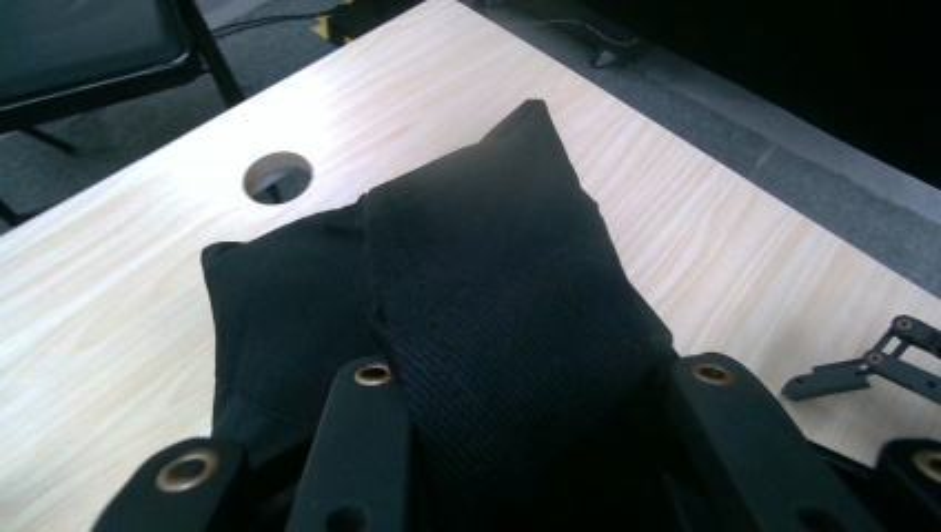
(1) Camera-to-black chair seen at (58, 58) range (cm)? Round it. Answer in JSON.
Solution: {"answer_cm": 74}
